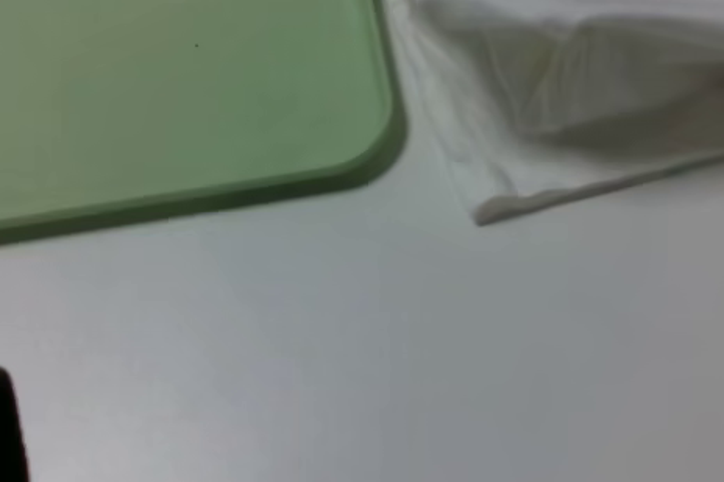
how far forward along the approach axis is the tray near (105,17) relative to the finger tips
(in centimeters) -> Approx. 34.8 cm.
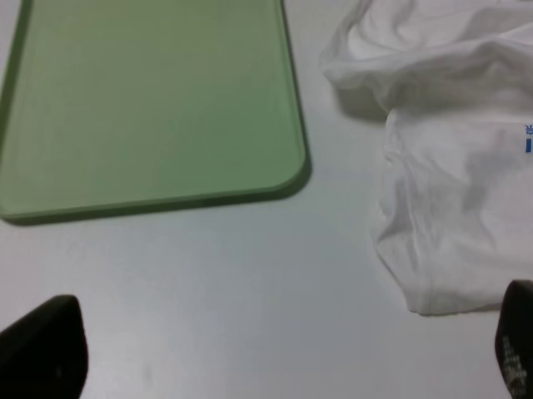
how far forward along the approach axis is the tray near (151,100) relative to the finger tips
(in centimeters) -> Approx. 35.3 cm.
